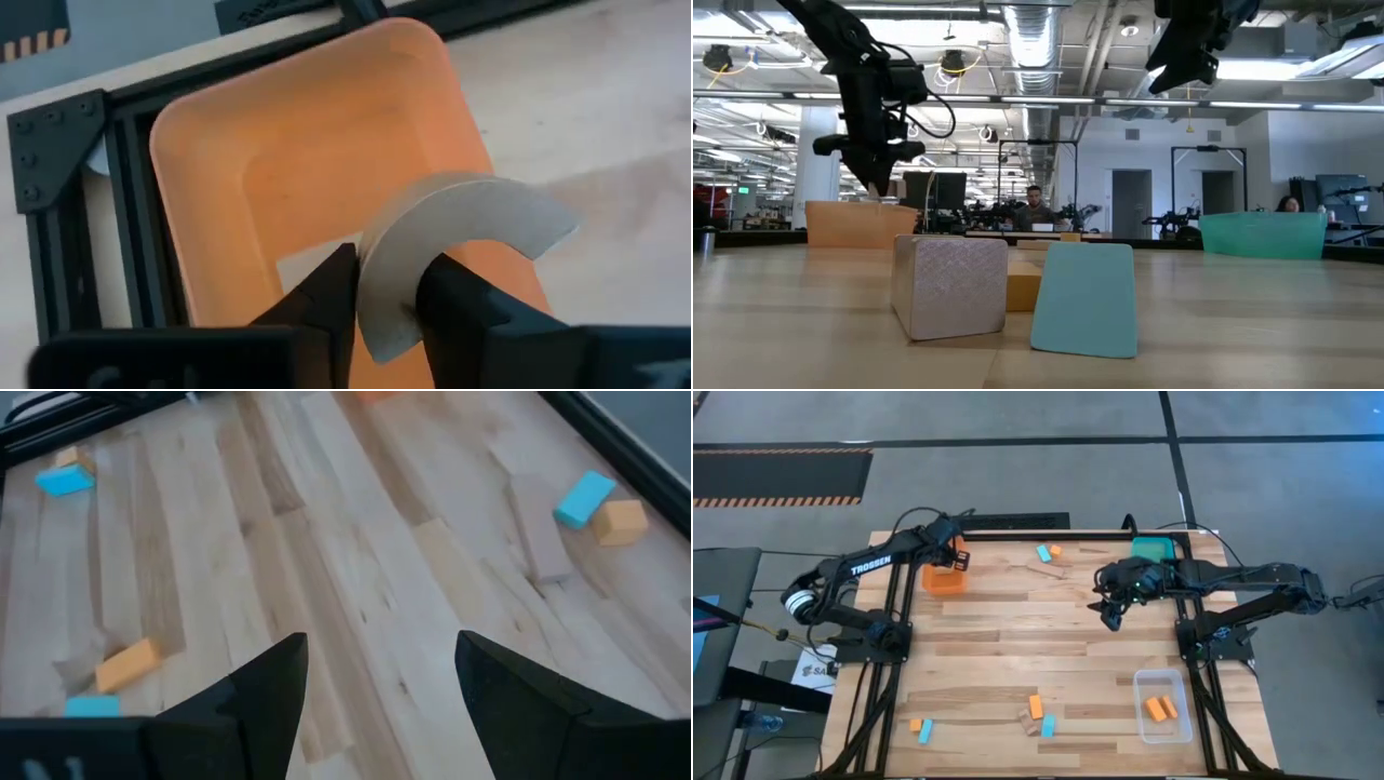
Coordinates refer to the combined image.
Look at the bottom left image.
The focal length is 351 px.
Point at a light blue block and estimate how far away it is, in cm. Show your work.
Pixel: (584, 497)
Edge pixels: (571, 489), (597, 509)
Apparent size = √((597 − 571)² + (509 − 489)²) = 33 px
Real size ≈ 3.1 cm
Depth = focal length × real size ÷ apparent size = 351 × 3.1 ÷ 33 = 33.0 cm
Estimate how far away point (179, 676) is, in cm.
34.8
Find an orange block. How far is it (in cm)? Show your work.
Pixel: (620, 520)
Edge pixels: (618, 500), (618, 546)
Apparent size = 546 − 500 = 46 px
Real size ≈ 4.2 cm
Depth = focal length × real size ÷ apparent size = 351 × 4.2 ÷ 46 = 32.0 cm
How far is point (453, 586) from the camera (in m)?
0.34
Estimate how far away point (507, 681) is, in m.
0.07
